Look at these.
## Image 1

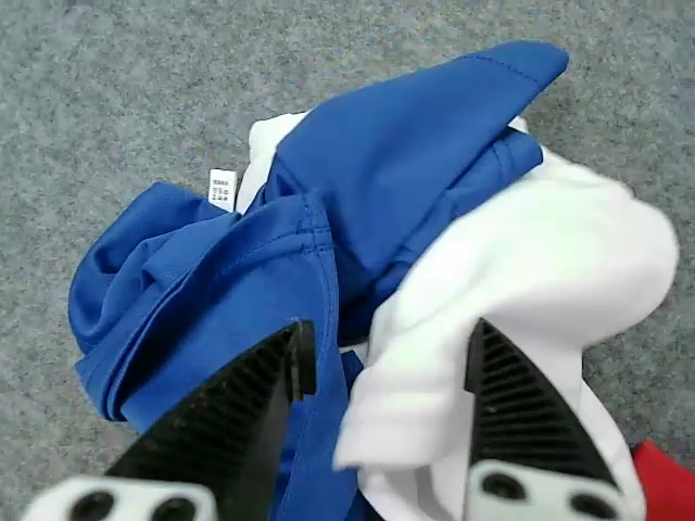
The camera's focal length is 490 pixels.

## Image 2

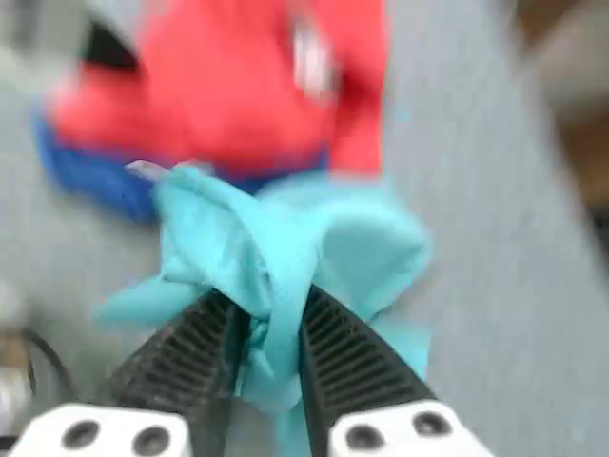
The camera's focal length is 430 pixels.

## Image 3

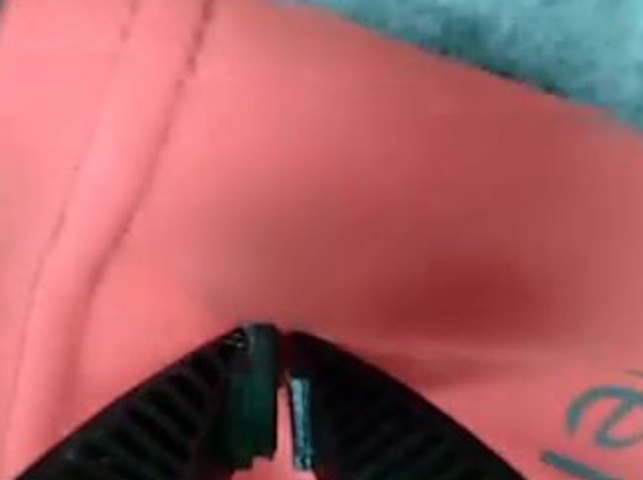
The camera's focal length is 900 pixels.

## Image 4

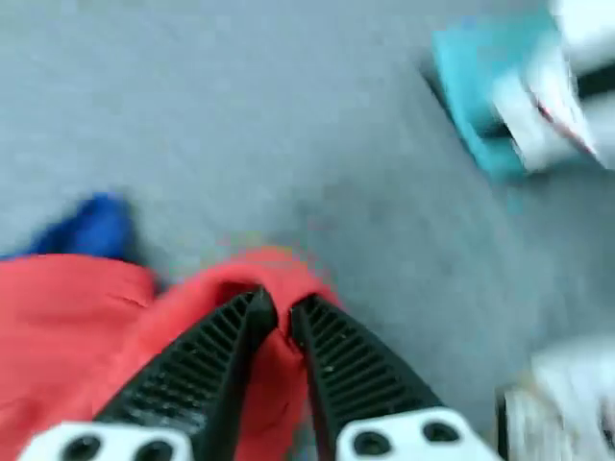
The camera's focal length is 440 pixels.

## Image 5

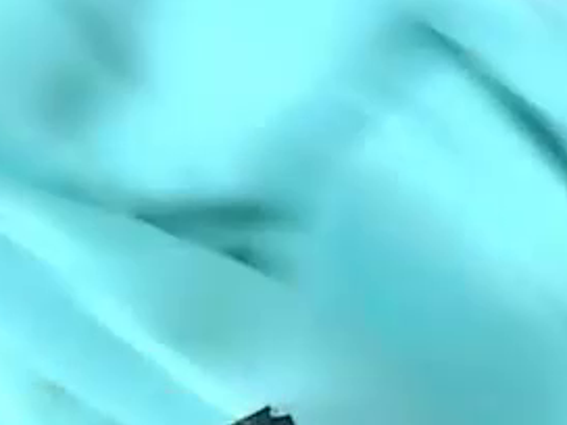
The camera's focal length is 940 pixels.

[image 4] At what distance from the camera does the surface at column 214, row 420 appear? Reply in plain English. 8.2 cm or so.
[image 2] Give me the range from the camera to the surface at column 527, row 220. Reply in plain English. 44.2 cm or so.
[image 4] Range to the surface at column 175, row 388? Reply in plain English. Looks like 8.9 cm.
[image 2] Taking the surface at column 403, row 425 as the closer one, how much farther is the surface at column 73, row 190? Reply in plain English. 26.4 cm more distance.
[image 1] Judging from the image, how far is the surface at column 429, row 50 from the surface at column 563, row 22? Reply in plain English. Close to 6.0 cm.
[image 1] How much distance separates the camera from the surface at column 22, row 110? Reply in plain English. The depth is 23.9 cm.
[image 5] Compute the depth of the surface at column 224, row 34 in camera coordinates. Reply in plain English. Roughly 16.8 cm from the viewpoint.
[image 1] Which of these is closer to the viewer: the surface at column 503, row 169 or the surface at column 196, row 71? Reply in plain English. Closer: the surface at column 503, row 169
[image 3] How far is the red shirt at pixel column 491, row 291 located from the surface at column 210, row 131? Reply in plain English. Roughly 4.4 cm.
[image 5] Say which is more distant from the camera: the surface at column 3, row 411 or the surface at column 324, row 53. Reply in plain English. The surface at column 3, row 411 is more distant.
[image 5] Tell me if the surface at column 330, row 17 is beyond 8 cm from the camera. Yes
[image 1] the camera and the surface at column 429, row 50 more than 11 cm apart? Yes
